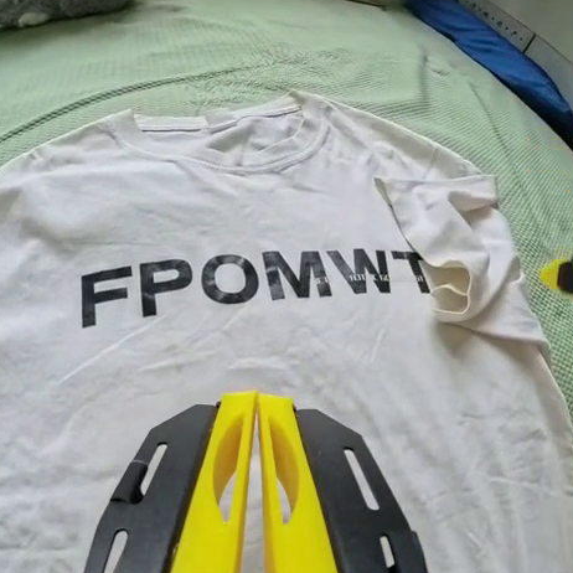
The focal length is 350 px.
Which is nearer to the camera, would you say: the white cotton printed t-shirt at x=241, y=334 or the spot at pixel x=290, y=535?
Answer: The spot at pixel x=290, y=535.
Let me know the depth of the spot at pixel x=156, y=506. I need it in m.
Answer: 0.066 m.
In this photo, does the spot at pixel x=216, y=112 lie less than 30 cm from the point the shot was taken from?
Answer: No.
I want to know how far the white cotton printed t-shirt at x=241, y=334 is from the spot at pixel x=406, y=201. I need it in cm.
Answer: 23.2 cm.
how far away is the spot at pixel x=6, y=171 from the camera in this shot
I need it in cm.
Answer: 29.2 cm.
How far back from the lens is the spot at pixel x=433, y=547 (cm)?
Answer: 19.2 cm.
